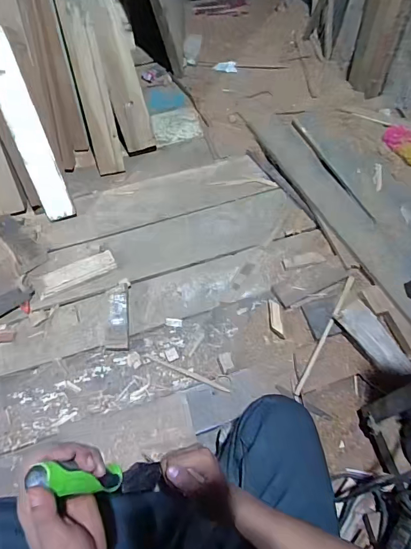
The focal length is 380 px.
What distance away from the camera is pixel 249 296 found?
40.36 inches

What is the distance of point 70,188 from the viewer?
1.246 m

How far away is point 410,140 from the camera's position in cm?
122.0

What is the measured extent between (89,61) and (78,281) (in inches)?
25.03

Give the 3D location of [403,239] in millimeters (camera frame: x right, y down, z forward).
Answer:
(517, -91, 990)

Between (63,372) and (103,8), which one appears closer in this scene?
(63,372)

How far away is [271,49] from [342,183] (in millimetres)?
852

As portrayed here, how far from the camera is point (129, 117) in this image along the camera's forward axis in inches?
49.36

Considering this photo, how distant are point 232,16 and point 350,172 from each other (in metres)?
1.084

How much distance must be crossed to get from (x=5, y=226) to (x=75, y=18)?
2.017 ft

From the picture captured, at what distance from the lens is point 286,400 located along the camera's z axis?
66.2 cm

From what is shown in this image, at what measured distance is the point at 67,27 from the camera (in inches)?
41.23

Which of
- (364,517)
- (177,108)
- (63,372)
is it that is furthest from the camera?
(177,108)

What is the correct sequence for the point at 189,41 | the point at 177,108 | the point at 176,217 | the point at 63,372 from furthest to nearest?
the point at 189,41, the point at 177,108, the point at 176,217, the point at 63,372

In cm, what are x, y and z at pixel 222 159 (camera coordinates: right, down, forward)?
(5.9, -40.1, 132.6)

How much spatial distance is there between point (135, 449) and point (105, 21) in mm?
1119

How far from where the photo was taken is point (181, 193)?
121.0cm

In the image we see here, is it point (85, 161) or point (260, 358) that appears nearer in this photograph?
point (260, 358)

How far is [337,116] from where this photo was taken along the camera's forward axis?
4.400 ft

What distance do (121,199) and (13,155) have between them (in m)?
0.324

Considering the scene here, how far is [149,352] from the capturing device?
94.5 cm

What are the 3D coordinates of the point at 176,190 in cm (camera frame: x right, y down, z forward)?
(-9.4, -27.2, 122.3)

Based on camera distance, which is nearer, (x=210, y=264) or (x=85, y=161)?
(x=210, y=264)
